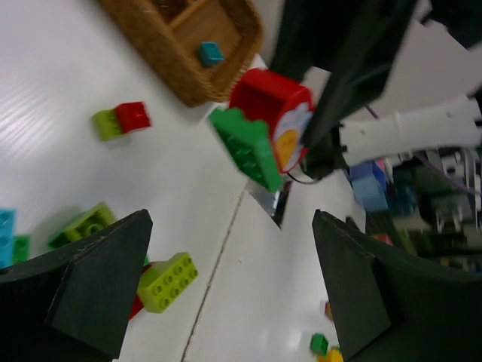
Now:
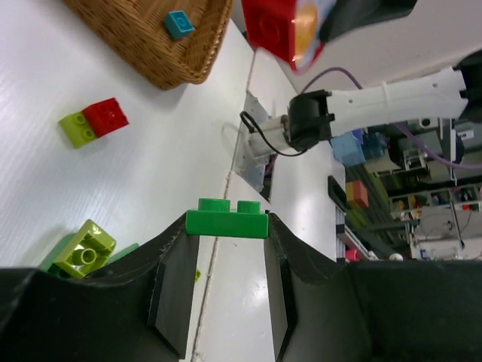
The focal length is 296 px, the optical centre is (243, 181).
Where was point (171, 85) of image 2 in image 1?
[196, 102]
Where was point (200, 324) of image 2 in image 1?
[193, 333]
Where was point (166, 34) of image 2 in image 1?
[198, 61]
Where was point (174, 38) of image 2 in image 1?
[204, 64]
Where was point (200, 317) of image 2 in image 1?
[194, 325]
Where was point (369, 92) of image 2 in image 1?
[382, 124]
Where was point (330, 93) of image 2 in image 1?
[342, 125]
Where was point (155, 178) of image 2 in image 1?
[170, 181]
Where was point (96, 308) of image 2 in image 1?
on the gripper
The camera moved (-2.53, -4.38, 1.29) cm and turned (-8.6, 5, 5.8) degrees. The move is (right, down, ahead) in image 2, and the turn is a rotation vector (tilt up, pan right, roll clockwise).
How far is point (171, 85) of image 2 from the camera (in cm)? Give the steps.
In image 1: (196, 102)
Lens distortion: small
With the camera's turn undone = (196, 102) rotated by (8.6, -5, -5.8) degrees = (155, 57)
Disparity in y = 57 - 85 = -28 px
Pixels from centre = 57 - 181 = -124 px
Depth = (focal length * move down - pixels from centre * move ahead) / disparity = (296 * (-4.38) - (-124) * 1.29) / (-28) = (-1296.48 - (-159.96)) / (-28) = -1136.52 / (-28) = 40.6 cm
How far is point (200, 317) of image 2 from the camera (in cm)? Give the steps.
In image 1: (194, 325)
Lens distortion: small
With the camera's turn undone = (194, 325) rotated by (8.6, -5, -5.8) degrees = (183, 280)
Disparity in y = 280 - 317 = -37 px
Pixels from centre = 280 - 181 = 99 px
Depth = (focal length * move down - pixels from centre * move ahead) / disparity = (296 * (-4.38) - 99 * 1.29) / (-37) = (-1296.48 - 127.71) / (-37) = -1424.19 / (-37) = 38.5 cm
